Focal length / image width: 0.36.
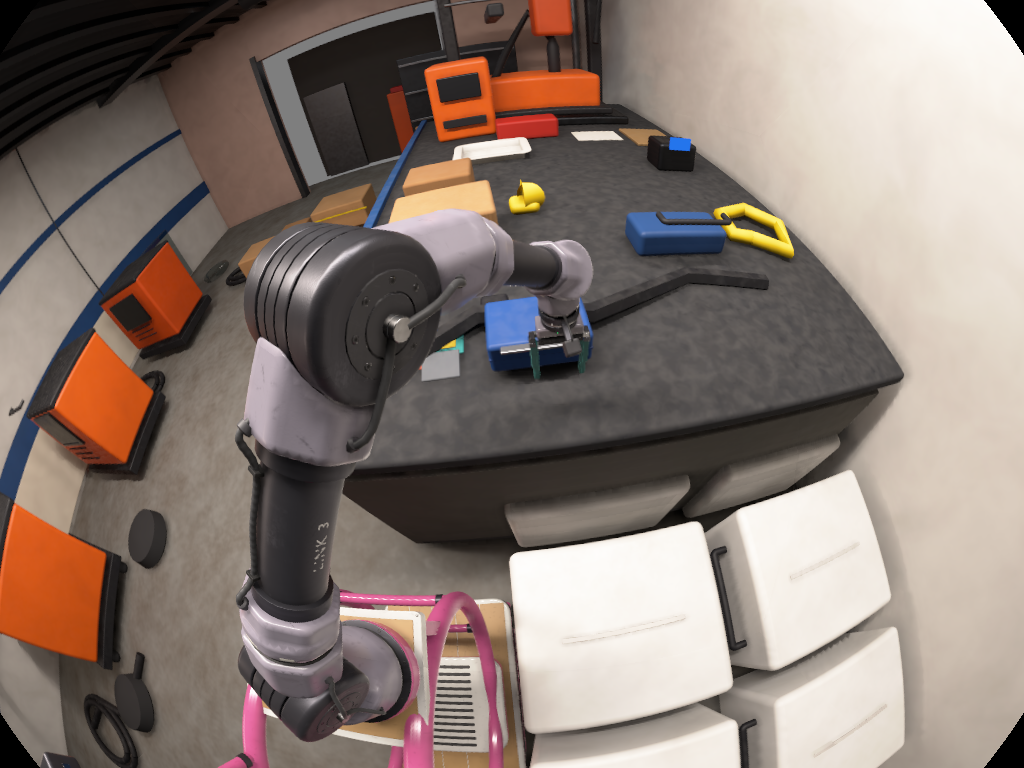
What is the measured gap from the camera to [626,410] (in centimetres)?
79.0

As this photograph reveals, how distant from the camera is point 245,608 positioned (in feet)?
0.68

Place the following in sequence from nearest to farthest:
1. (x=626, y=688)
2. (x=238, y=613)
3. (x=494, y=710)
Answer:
(x=626, y=688), (x=494, y=710), (x=238, y=613)

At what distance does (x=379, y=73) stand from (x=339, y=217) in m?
2.96

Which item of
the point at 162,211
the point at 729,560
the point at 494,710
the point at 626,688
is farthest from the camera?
the point at 162,211

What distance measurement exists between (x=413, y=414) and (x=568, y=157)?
168.6 centimetres

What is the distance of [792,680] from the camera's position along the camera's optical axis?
677 millimetres

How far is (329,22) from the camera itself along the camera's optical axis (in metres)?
2.53

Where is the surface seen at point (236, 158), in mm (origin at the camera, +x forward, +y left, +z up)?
(3689, 4170, 3413)

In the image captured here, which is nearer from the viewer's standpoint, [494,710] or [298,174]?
[494,710]

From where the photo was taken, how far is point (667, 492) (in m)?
1.07

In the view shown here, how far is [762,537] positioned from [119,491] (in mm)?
4316

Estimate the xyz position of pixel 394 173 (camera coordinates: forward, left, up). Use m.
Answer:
(1.811, 0.681, 1.220)

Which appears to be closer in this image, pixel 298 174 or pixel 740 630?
pixel 740 630

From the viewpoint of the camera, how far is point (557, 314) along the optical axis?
0.57 m

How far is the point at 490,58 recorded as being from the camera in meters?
3.09

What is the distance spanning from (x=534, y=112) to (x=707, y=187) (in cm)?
145.6

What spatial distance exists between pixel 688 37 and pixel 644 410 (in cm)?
243.3

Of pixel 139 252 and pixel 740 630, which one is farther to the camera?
pixel 139 252

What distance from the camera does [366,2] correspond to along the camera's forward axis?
2.43 metres

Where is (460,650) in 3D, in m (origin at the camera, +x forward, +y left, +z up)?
(1.079, 0.187, -0.967)

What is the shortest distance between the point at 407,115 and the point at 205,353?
165.88 inches

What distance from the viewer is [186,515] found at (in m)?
1.64
